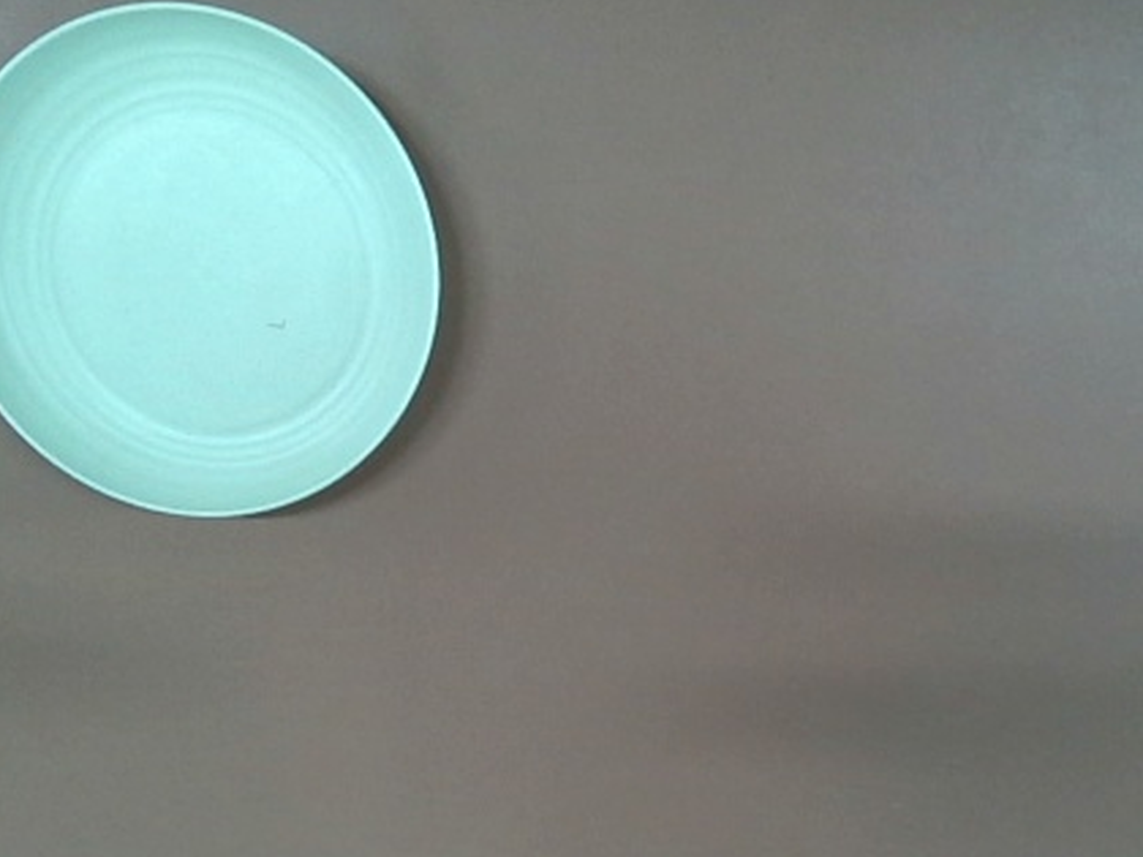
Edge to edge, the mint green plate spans 223mm.
